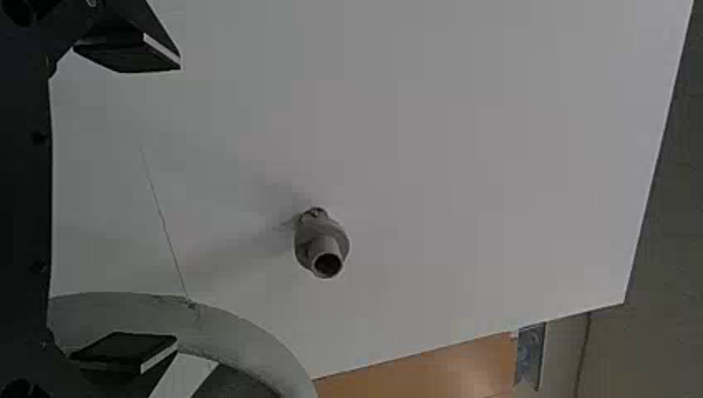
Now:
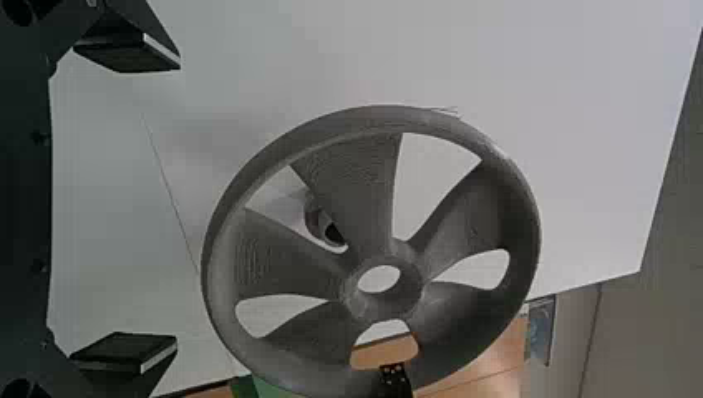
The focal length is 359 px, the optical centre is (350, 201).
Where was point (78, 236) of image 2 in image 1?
[68, 261]
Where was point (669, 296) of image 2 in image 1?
[656, 322]
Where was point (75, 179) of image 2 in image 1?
[68, 206]
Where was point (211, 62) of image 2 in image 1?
[208, 96]
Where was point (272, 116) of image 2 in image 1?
[266, 148]
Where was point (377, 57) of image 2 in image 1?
[369, 94]
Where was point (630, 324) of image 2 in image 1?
[619, 349]
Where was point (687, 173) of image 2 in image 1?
[671, 201]
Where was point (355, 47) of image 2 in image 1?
[348, 84]
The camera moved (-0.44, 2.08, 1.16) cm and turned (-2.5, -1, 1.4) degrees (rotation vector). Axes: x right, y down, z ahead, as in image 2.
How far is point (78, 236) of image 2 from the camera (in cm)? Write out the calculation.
In image 1: (68, 261)
Lens distortion: small
Corrected for the turn = (68, 261) rotated by (2.5, 1, -1.4) degrees = (81, 251)
Disparity in y = 251 - 236 = 15 px
Pixels from centre = 251 - 201 = 50 px
Depth = (focal length · move down - pixels from centre · move ahead) / disparity = (359 · 2.08 - 50 · 1.16) / 15 = (746.72 - 58) / 15 = 688.72 / 15 = 45.9 cm
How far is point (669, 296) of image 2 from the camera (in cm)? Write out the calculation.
In image 1: (656, 322)
Lens distortion: small
Corrected for the turn = (656, 322) rotated by (2.5, 1, -1.4) degrees = (666, 299)
Disparity in x = 666 - 669 = -3 px, too small to triangulate
Depth ≈ 183.3 cm
